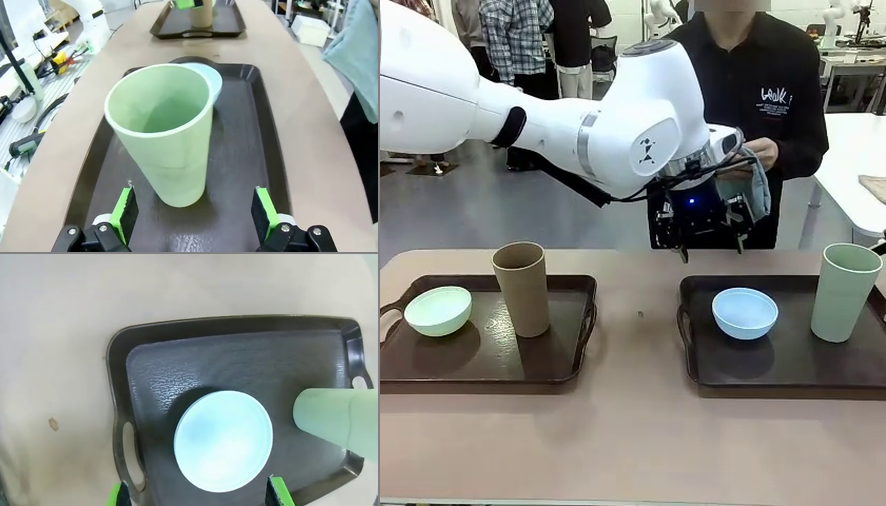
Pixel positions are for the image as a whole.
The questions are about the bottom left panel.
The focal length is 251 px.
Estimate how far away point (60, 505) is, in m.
0.260
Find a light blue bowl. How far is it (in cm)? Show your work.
Location: (223, 440)
Endpoints: (223, 391), (223, 492)
Apparent span = 492 - 391 = 101 px
Physical span: about 11.3 cm
Distance from the camera = focal length * physical span / apparent span = 251 * 11.3 / 101 = 28.1 cm
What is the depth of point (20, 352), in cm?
21.8
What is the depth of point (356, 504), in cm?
47.9
